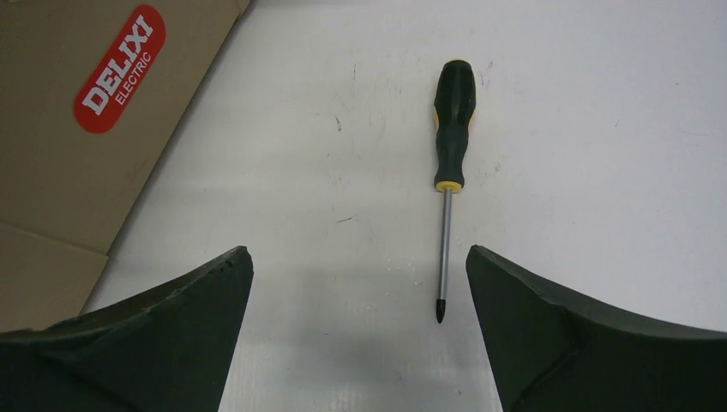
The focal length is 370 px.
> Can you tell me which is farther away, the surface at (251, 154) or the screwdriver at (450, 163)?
the surface at (251, 154)
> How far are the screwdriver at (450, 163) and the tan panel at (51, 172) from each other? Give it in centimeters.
about 20.3 cm
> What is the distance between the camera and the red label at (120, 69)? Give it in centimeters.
about 19.5 cm
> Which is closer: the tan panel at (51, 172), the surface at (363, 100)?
the tan panel at (51, 172)
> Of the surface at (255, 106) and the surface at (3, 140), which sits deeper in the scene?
the surface at (255, 106)
